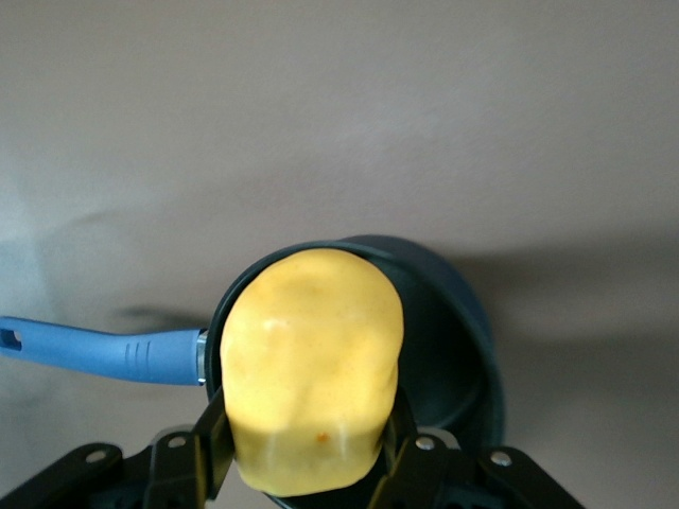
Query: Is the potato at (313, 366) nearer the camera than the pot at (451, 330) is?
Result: yes
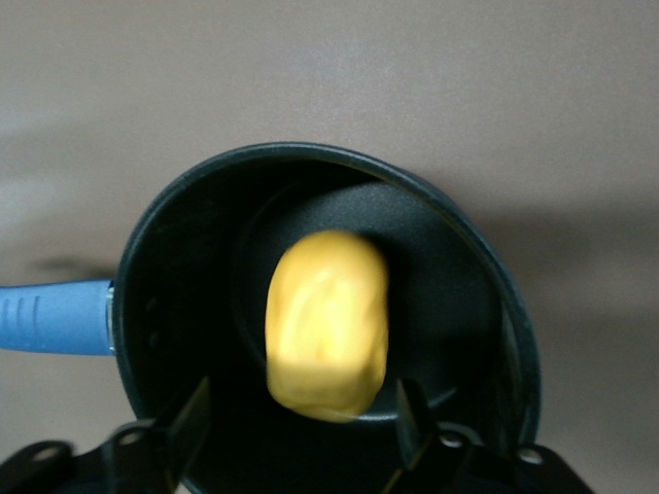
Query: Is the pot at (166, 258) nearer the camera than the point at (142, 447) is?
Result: no
